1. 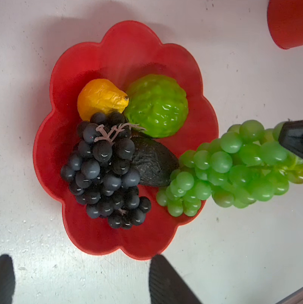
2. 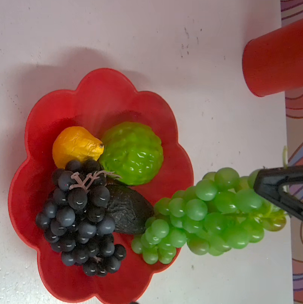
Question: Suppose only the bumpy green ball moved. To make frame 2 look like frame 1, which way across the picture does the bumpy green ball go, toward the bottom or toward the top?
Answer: Toward the top.

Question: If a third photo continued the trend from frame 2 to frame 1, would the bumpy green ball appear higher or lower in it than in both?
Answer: Higher.

